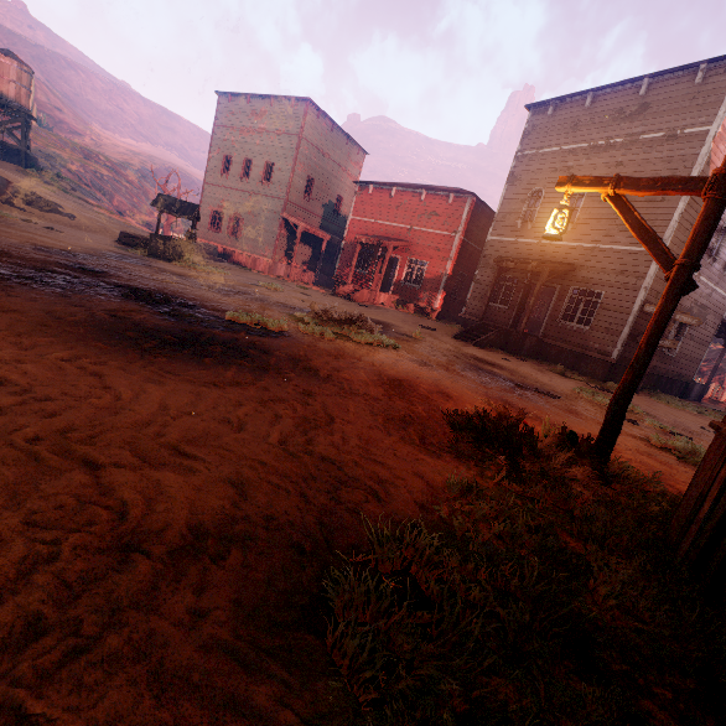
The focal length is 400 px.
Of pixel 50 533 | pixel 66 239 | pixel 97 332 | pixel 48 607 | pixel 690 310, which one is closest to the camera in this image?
pixel 48 607

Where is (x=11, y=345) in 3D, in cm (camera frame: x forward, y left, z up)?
(323, 288, 14)

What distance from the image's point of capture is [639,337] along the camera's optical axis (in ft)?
46.4

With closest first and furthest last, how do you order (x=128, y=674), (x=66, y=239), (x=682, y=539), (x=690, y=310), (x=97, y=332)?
(x=128, y=674) → (x=682, y=539) → (x=97, y=332) → (x=66, y=239) → (x=690, y=310)

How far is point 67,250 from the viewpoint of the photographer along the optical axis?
9.88 meters

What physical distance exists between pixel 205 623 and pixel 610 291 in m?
17.5

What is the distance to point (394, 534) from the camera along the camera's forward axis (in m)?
2.16

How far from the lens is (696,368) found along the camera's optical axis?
62.7ft

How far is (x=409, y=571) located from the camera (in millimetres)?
1899

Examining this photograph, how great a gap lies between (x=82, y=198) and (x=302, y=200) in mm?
16616

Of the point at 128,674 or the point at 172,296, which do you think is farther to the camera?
the point at 172,296

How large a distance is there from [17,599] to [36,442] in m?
1.10

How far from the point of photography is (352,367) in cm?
608

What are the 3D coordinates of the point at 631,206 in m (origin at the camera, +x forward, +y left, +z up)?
(4.37, -2.89, 1.69)

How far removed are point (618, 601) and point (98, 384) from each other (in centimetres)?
358

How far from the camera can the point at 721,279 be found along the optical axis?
17243 mm

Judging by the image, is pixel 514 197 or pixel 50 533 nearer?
pixel 50 533

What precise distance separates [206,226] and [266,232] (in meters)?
5.98

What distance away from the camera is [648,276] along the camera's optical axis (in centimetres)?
1428

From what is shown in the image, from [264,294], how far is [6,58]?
29.2 meters

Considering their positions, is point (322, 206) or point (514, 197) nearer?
point (514, 197)

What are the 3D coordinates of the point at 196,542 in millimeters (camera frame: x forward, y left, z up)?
(1697, 728, -783)

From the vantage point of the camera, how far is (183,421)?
2719 millimetres
